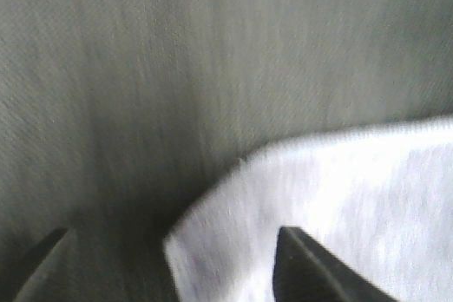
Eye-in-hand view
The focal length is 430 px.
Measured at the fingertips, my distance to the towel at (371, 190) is 89 mm.
